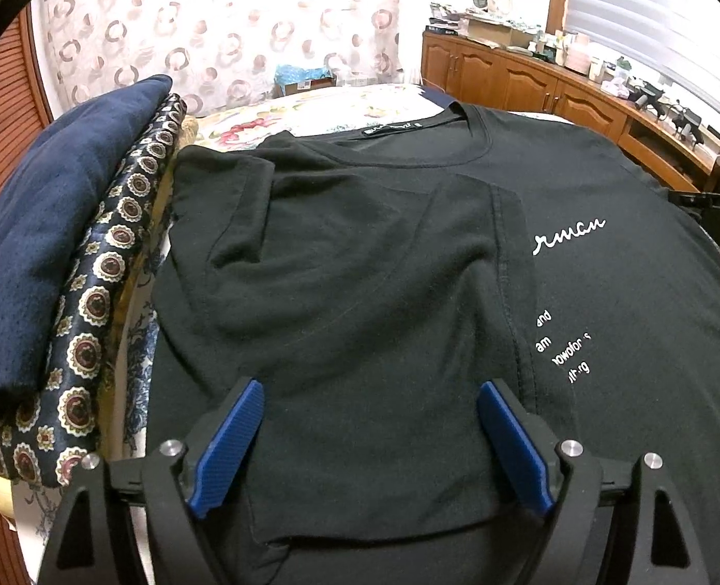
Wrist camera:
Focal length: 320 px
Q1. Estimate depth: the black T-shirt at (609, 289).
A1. Around 14.8 centimetres.

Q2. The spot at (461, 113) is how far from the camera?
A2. It's 28.9 centimetres away.

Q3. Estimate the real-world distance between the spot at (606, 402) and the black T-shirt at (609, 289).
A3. That's roughly 7.6 centimetres.

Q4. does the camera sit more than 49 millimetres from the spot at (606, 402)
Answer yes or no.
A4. Yes

